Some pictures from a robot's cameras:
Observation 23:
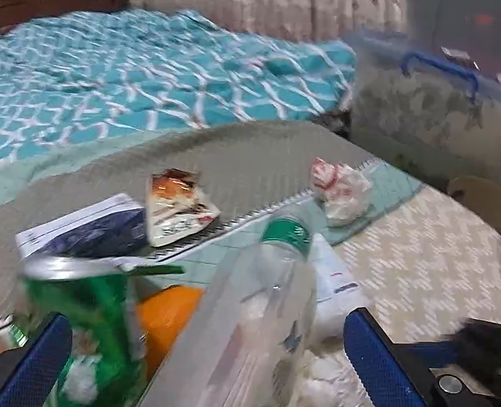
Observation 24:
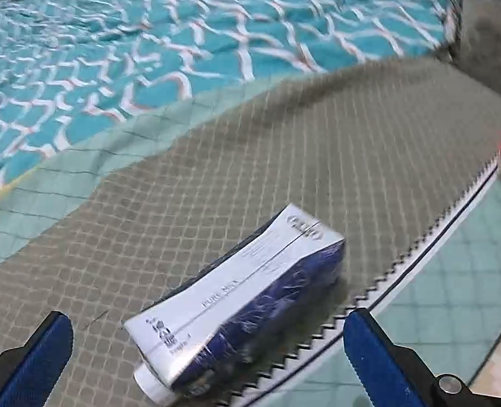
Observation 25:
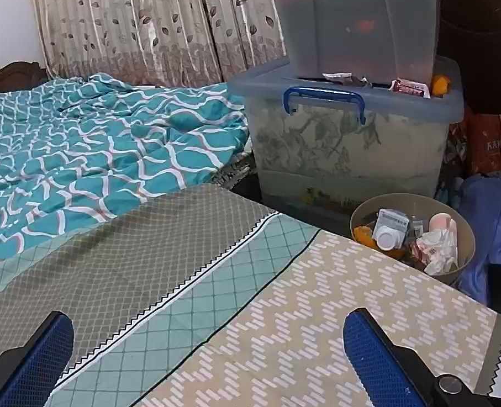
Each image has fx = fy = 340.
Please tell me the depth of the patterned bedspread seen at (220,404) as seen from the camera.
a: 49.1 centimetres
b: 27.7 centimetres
b
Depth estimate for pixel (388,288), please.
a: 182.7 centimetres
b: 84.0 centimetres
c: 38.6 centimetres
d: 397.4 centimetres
c
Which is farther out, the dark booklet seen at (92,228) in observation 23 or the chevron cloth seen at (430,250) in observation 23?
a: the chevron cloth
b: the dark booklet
a
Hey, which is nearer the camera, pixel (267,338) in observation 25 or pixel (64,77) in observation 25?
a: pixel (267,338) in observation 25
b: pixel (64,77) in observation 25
a
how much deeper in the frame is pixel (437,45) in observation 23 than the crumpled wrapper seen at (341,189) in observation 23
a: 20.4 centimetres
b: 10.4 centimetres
a
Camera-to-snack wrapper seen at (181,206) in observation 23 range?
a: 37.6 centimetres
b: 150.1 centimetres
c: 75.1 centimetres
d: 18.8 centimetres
a
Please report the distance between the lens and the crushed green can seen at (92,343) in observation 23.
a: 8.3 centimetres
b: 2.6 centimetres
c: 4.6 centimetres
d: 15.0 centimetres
d
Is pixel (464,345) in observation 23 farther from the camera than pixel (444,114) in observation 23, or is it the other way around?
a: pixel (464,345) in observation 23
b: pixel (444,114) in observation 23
b
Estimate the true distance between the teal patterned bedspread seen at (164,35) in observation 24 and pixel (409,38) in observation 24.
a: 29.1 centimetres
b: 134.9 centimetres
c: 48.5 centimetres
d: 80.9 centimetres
c
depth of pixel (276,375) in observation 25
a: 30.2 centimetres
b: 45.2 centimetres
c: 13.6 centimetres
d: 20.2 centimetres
a
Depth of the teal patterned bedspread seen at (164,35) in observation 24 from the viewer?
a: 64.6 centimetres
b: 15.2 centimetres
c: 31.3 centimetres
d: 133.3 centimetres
a
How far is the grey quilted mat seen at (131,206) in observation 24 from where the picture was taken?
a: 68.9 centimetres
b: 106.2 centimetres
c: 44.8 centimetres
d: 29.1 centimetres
d
